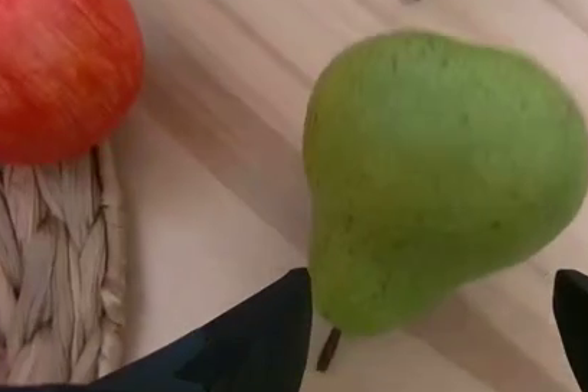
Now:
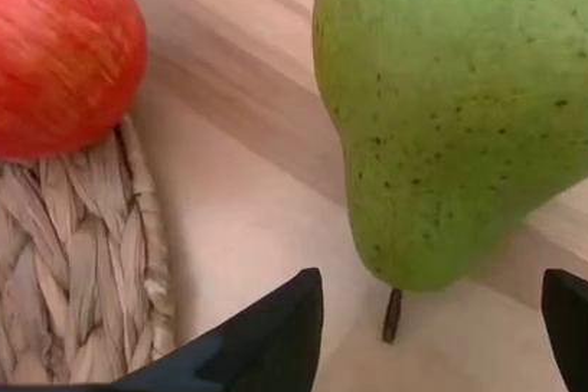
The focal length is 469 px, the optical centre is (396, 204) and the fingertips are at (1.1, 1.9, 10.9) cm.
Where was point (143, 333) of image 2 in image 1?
[91, 339]
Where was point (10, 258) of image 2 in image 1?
out of view
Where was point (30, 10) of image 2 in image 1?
[58, 48]
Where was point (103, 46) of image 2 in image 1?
[111, 82]
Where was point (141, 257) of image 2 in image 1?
[101, 266]
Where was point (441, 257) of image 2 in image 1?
[383, 312]
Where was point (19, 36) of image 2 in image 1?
[43, 70]
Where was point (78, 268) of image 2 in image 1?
[33, 268]
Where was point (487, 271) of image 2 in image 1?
[417, 325]
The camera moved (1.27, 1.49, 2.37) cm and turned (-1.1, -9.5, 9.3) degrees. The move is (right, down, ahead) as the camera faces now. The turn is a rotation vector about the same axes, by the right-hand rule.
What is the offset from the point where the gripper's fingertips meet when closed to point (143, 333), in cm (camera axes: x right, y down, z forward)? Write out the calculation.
Same point in image 1: (91, 339)
Lens distortion: small
Without the rotation = (91, 339) rotated by (1.1, 9.5, -9.3) degrees = (215, 356)
Disparity in x = 215 − 143 = 72 px
Pixels from centre = 215 − 396 = -181 px
Depth = (focal length × move right − pixels from centre × move ahead) / disparity = (469 × 1.27 − (-181) × 2.37) / 72 = (595.63 − (-428.97)) / 72 = 1024.6 / 72 = 14.2 cm
Right of the camera = (x − centre x) × depth / focal length = (143 − 396) × 14.2 / 469 = -7.7 cm
Down from the camera = (y − centre y) × depth / focal length = (333 − 204) × 14.2 / 469 = 3.9 cm
Offset = (right, down, depth) − fingertips = (-7.7, 3.9, 14.2) − (1.1, 1.9, 10.9) = (-8.8, 2.0, 3.3) cm
Between the fingers? no
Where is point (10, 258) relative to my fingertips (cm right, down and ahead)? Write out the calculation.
Same point in image 1: out of view, so can't triangulate
Depth ≈ 15.2 cm
Right of the camera ≈ -12.7 cm
Down from the camera ≈ 1.8 cm
Offset = (right, down, depth) − fingertips = (-12.7, 1.8, 15.2) − (1.1, 1.9, 10.9) = (-13.8, -0.1, 4.3) cm
Between the fingers? no
